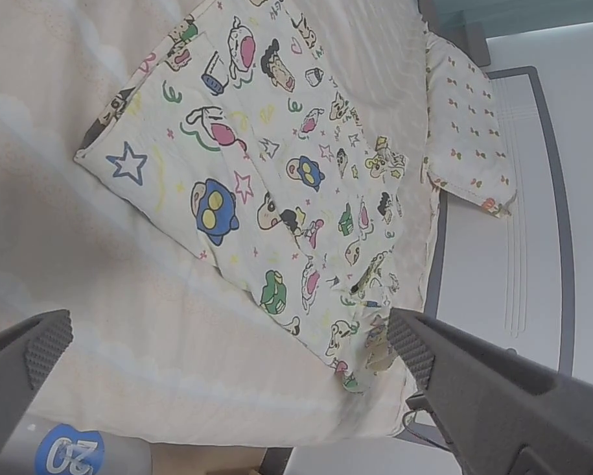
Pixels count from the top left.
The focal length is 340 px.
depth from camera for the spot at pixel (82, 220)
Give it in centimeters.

17.6 centimeters

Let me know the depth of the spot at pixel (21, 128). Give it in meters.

0.136 meters

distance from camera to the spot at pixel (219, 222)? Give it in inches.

9.8 inches

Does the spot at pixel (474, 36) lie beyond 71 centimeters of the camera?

yep

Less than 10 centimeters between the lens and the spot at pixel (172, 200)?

nope

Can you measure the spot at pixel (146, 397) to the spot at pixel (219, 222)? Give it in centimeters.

14.5 centimeters

